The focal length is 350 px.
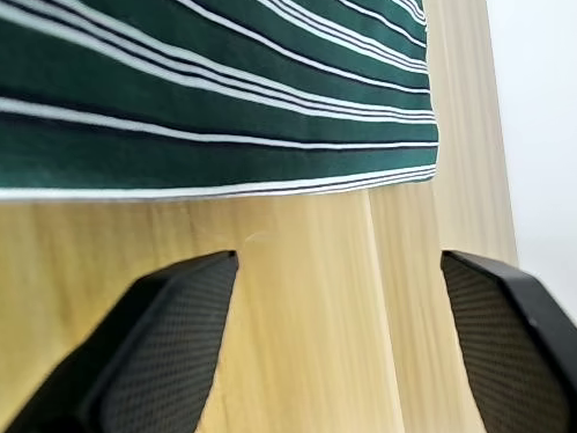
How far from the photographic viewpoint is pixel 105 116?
11.1 centimetres

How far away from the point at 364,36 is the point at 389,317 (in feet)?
0.61

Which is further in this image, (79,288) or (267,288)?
(267,288)

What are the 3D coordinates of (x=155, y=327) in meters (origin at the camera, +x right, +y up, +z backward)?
(-0.023, -0.019, -0.062)

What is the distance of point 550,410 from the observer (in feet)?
0.17

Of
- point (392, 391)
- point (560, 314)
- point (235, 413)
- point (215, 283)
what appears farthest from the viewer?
point (392, 391)

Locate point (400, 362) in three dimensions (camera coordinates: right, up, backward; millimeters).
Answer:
(84, -109, -252)

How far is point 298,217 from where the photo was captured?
17.7 cm

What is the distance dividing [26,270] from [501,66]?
2.330 feet

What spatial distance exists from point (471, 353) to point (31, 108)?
128 mm

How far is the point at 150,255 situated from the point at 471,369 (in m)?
0.10

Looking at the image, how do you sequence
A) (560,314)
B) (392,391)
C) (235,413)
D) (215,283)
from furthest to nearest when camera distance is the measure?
(392,391)
(235,413)
(215,283)
(560,314)

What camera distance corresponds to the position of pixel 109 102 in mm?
112

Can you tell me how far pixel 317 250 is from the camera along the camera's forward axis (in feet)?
0.62

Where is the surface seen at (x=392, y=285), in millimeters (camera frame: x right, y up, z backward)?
(77, -51, -253)

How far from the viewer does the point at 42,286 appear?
100 millimetres

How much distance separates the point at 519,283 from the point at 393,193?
0.645ft

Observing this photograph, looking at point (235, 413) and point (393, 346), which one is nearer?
point (235, 413)

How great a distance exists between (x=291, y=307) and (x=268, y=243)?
36 millimetres

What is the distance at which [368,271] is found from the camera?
0.753 feet

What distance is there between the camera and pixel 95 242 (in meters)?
0.11

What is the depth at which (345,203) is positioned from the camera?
210mm

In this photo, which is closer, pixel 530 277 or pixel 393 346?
pixel 530 277
